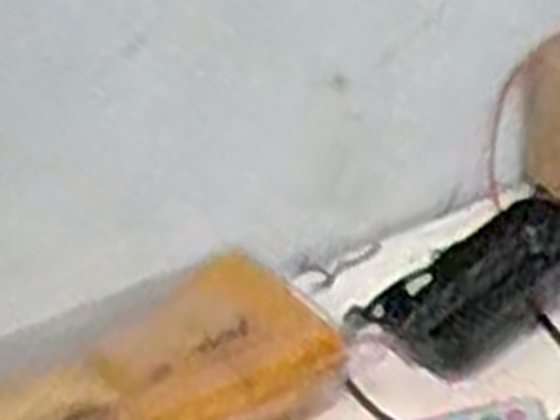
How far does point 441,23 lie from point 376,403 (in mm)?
191

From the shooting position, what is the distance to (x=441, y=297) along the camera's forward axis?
2.060 feet

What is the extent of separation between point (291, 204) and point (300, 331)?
4.03 inches

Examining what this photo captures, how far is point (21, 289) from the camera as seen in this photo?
2.040 ft

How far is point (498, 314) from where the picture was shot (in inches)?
24.30

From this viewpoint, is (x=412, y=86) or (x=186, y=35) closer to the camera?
(x=186, y=35)

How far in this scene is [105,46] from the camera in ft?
1.831

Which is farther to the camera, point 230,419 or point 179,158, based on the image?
point 179,158

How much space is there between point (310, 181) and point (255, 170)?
0.028 meters

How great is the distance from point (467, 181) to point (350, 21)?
0.373 ft

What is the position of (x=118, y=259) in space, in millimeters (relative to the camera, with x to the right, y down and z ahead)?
(-71, 22, 651)

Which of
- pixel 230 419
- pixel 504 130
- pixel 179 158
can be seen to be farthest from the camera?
pixel 504 130

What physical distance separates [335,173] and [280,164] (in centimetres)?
2.7

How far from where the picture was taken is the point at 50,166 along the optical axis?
0.587 meters

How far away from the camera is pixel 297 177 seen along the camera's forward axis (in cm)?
66.3

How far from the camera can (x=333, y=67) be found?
2.101 feet

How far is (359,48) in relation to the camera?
0.647 meters

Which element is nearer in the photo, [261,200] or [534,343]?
[534,343]

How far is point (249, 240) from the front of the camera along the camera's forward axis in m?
0.672

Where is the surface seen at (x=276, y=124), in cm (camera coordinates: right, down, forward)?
(-0.2, -3.8, 64.1)

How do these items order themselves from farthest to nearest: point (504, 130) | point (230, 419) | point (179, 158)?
1. point (504, 130)
2. point (179, 158)
3. point (230, 419)

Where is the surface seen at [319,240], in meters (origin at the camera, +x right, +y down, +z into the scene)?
(0.019, 0.014, 0.682)

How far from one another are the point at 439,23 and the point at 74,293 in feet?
0.676
